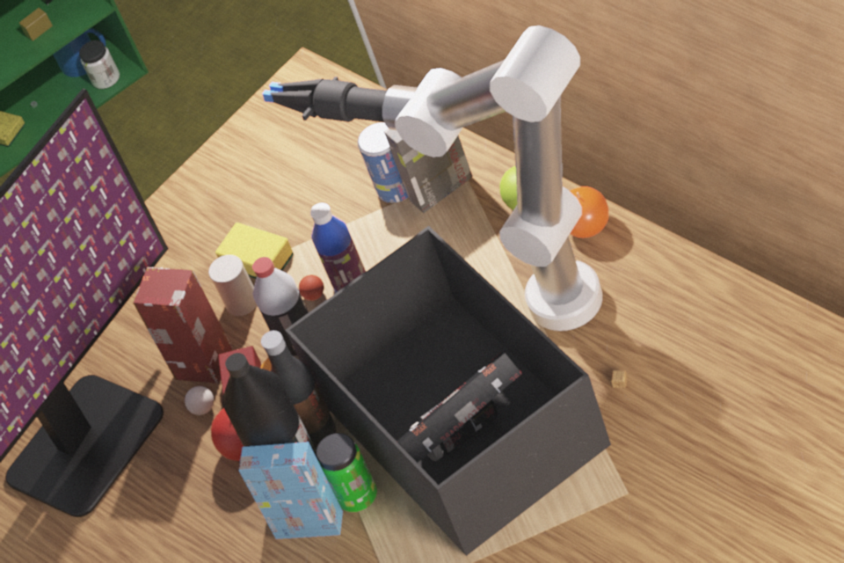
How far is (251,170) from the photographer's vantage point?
3823 millimetres

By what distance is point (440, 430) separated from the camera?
10.776 feet

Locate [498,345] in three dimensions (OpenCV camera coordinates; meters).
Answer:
(0.112, 0.094, 3.475)

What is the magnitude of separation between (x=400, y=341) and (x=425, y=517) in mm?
318

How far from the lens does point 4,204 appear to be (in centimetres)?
322.6

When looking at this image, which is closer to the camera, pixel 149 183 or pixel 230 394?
pixel 230 394

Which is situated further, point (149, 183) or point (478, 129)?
point (149, 183)

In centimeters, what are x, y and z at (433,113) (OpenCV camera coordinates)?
(1.6, -23.2, 327.2)

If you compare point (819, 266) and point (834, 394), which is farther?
point (819, 266)

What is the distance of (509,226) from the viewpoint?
3317 millimetres

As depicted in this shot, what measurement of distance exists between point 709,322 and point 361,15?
0.98 m

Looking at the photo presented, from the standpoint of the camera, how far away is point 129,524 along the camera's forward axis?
11.289ft

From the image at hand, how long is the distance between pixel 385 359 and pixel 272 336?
0.27 metres

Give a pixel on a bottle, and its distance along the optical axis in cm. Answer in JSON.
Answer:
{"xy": [300, 388], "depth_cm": 333.5}

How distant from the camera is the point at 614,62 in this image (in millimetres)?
3572

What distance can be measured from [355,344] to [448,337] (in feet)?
0.47

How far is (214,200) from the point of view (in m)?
3.80

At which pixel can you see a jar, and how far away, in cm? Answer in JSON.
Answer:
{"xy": [346, 472], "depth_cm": 327.6}

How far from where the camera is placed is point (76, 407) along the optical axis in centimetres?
351.2
